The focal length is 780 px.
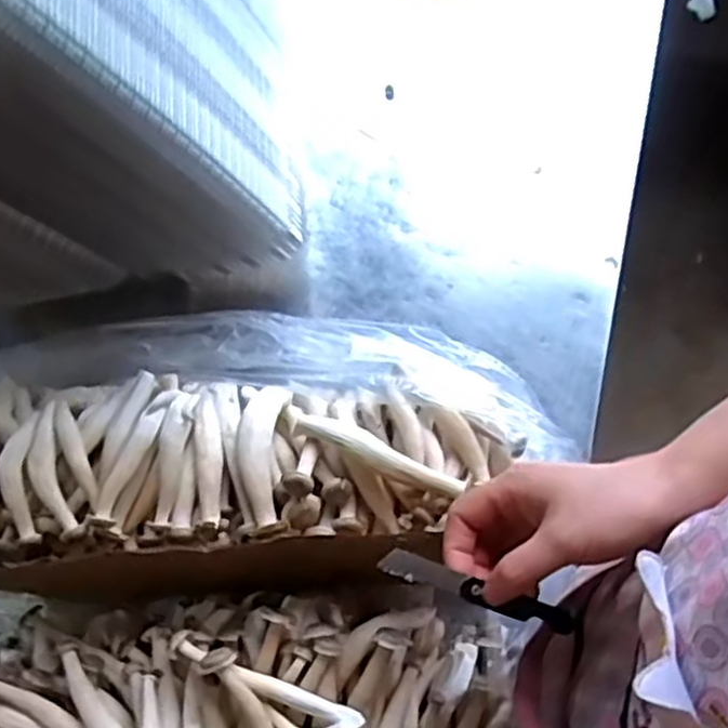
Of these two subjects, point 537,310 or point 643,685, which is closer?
point 643,685

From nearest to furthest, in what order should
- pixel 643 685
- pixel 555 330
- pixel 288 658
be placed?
pixel 643 685, pixel 288 658, pixel 555 330

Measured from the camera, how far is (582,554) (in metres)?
0.37

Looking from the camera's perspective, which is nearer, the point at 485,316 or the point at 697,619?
the point at 697,619

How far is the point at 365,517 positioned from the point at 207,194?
0.23 meters

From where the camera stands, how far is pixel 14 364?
1.959 feet

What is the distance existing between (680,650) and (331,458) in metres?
0.28

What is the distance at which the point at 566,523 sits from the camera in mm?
370

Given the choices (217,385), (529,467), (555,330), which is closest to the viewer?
(529,467)

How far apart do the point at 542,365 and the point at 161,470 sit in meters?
0.29

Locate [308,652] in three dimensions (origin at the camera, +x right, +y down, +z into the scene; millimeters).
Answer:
(-35, 183, 483)

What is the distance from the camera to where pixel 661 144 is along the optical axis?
1.39m

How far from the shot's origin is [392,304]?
0.63 metres

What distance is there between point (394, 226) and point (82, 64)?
0.957 feet

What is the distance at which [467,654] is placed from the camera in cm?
50.1

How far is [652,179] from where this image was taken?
1.39 meters

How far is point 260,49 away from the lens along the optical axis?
0.59 metres

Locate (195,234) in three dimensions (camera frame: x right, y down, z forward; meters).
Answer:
(-0.115, -0.088, 0.564)

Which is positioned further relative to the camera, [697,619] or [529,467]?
[529,467]

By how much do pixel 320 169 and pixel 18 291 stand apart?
25.1 centimetres

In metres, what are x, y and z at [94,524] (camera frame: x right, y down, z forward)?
(-0.169, 0.102, 0.500)

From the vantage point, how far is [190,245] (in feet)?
1.89

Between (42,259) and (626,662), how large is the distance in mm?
470
